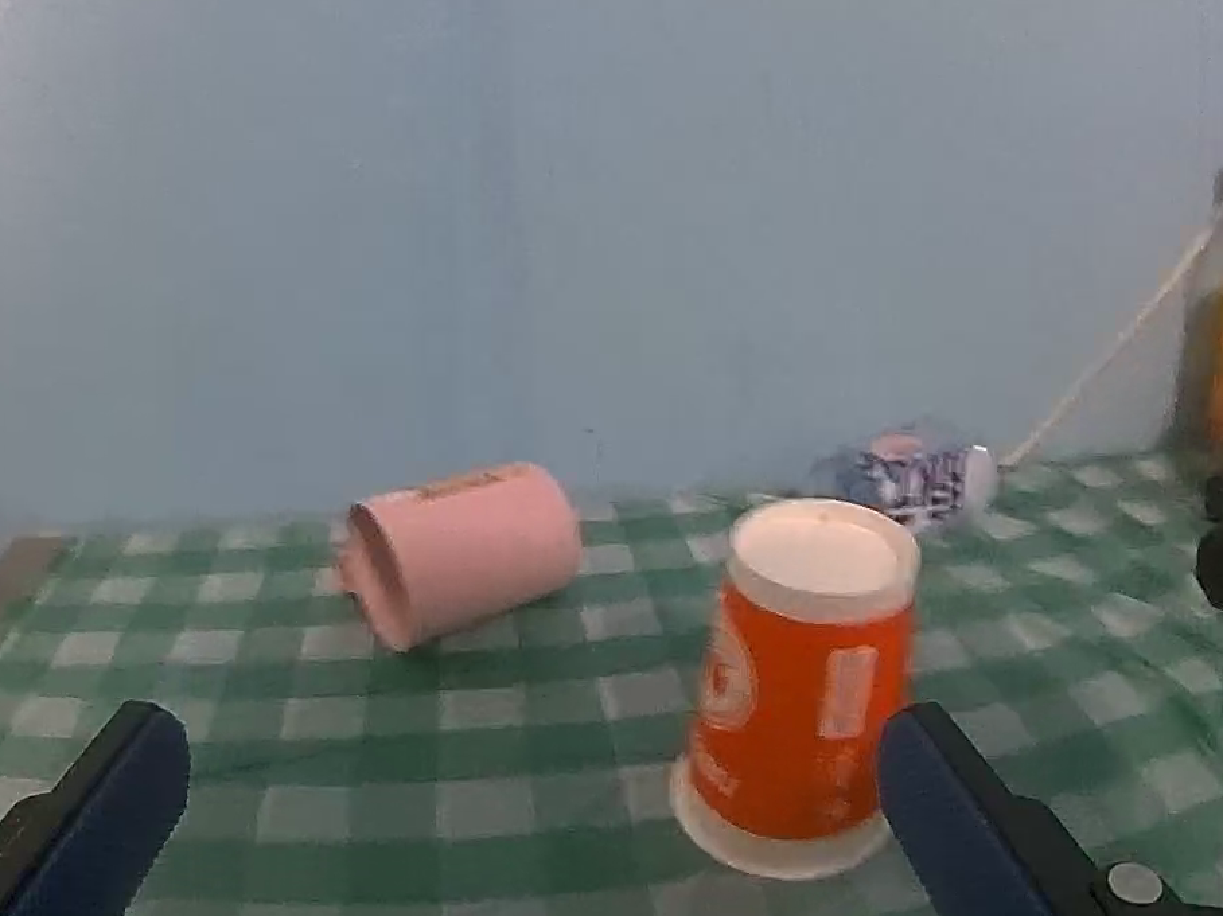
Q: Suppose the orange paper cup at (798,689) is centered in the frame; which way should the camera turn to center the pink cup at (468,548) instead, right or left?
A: left
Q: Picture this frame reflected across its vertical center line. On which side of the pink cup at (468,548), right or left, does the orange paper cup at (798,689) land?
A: left
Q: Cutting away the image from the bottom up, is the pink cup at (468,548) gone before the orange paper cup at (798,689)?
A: no
